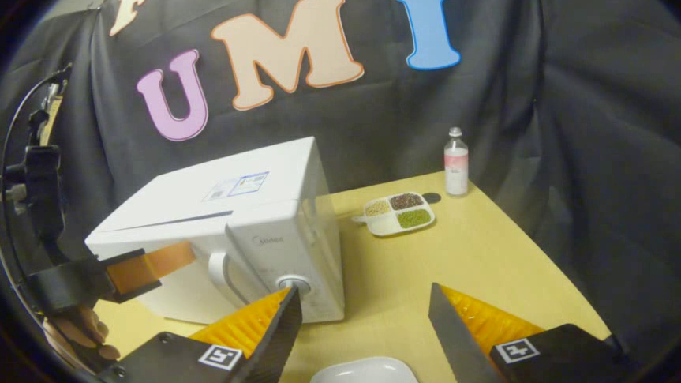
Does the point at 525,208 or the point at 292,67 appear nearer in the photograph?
the point at 292,67

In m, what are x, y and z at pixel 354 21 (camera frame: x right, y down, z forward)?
(0.025, -0.489, 0.495)

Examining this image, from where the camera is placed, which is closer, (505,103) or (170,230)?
(170,230)

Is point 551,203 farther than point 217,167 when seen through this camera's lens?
Yes

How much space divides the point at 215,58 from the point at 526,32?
0.92 meters

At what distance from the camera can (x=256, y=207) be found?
10.35 inches

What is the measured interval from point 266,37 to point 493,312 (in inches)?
28.49

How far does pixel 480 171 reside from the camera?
72.0 centimetres

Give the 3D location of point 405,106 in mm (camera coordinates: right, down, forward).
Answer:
(176, -264, 626)

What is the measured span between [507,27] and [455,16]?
0.17m

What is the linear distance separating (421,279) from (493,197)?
572 millimetres

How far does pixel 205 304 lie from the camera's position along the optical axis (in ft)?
1.02

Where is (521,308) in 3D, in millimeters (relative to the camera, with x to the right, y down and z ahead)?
(278, 212, 273)

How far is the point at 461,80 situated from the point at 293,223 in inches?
24.85

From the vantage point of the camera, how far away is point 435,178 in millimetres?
702

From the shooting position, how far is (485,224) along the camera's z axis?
474 millimetres

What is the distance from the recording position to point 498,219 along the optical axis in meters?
0.47

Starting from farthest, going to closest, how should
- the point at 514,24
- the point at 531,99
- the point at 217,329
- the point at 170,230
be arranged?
the point at 531,99
the point at 514,24
the point at 170,230
the point at 217,329

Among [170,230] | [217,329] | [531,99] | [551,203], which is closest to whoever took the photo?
[217,329]

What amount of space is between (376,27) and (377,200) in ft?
1.73

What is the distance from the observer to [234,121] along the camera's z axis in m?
0.65

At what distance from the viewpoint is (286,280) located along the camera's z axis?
0.29 m

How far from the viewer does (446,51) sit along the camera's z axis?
0.53 m
